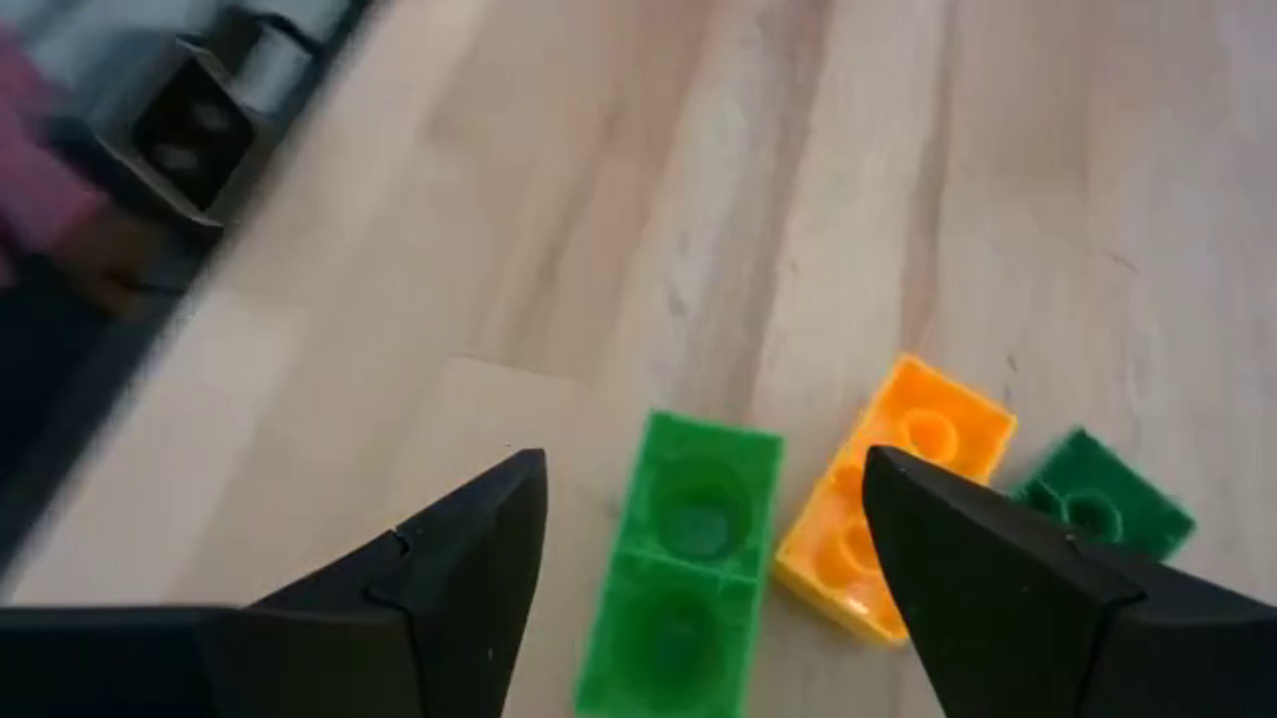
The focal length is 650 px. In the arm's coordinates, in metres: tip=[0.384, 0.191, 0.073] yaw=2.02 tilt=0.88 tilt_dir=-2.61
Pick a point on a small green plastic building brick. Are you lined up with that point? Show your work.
Small green plastic building brick: at (671, 639)
Spot straight below the gripper: (702, 525)
Error right in the picture ≈ -0.007 m
Error up in the picture ≈ -0.021 m
Picture right, in the arm's axes = (cos(yaw), sin(yaw)) = (cos(2.02), sin(2.02)) = (-0.434, 0.901)
Picture up, in the arm's axes = (-sin(yaw), cos(yaw)) = (-0.901, -0.434)
Move = error right × picture right + error up × picture up = -0.007 × (-0.434, 0.901) + (-0.021) × (-0.901, -0.434) = (0.022, 0.003) m
Goal = tip + move = (0.384, 0.191) + (0.022, 0.003) = (0.406, 0.194) m
Length of the move = √(0.022² + 0.003²) = 0.022 m
Lined up (within 0.02 m)? 0.022 ≥ 0.02, so no
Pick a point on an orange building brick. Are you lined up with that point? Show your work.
Orange building brick: at (928, 417)
Spot straight below the gripper: (702, 525)
Error right in the picture ≈ 0.056 m
Error up in the picture ≈ 0.029 m
Picture right, in the arm's axes = (cos(yaw), sin(yaw)) = (cos(2.02), sin(2.02)) = (-0.434, 0.901)
Picture up, in the arm's axes = (-sin(yaw), cos(yaw)) = (-0.901, -0.434)
Move = error right × picture right + error up × picture up = 0.056 × (-0.434, 0.901) + 0.029 × (-0.901, -0.434) = (-0.050, 0.038) m
Goal = tip + move = (0.384, 0.191) + (-0.050, 0.038) = (0.334, 0.229) m
Length of the move = √((-0.050)² + 0.038²) = 0.063 m
Lined up (within 0.02 m)? 0.063 ≥ 0.02, so no
